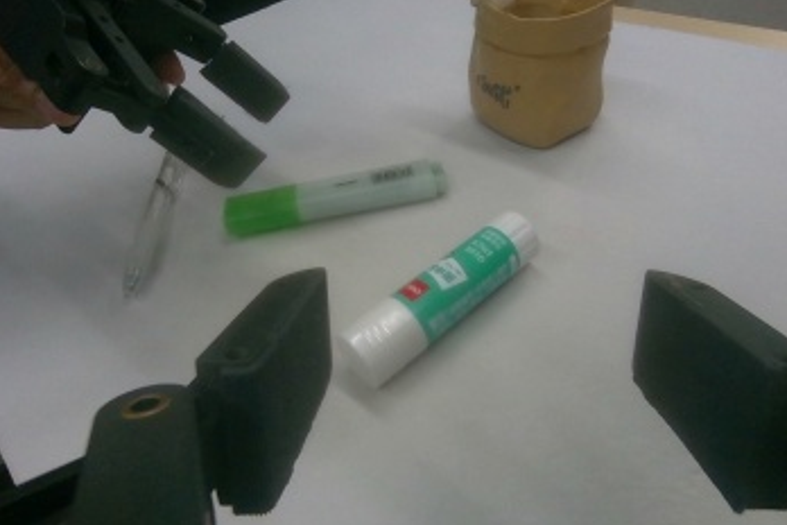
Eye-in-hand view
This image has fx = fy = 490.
| the highlighter width estimate | 0.020 meters |
| estimated depth of the glue stick | 0.193 meters |
| physical length of the highlighter | 0.122 meters |
